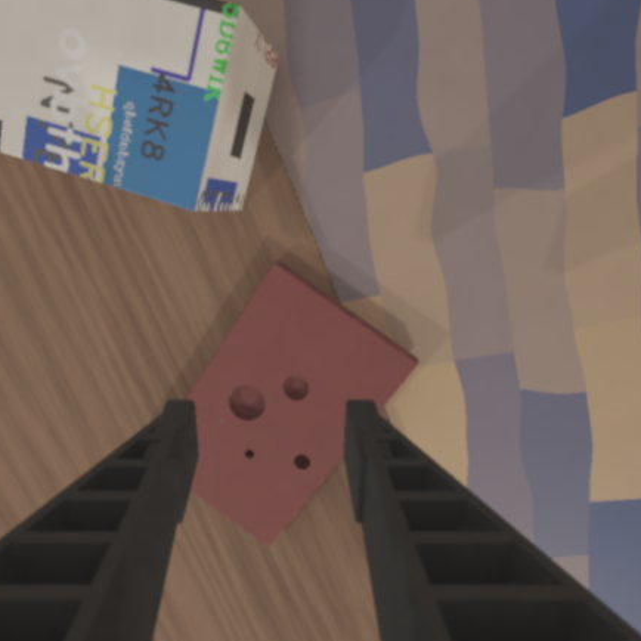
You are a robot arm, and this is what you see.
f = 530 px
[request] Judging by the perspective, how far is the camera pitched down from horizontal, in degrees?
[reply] ~76 deg
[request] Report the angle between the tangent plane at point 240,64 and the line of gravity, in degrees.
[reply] ~0 deg
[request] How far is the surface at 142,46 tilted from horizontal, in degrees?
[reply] ~0 deg
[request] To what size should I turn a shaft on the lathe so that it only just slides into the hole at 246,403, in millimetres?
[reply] ~15 millimetres
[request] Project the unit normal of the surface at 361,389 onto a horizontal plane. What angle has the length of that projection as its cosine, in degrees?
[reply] ~90 deg
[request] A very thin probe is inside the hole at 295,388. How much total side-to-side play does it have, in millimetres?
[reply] ~10 millimetres
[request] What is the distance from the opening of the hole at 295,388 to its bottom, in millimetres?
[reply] ~3 millimetres
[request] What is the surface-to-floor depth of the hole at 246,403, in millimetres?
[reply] ~4 millimetres
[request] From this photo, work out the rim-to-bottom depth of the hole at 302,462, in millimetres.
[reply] ~5 millimetres
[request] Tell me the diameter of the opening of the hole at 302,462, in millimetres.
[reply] ~7 millimetres
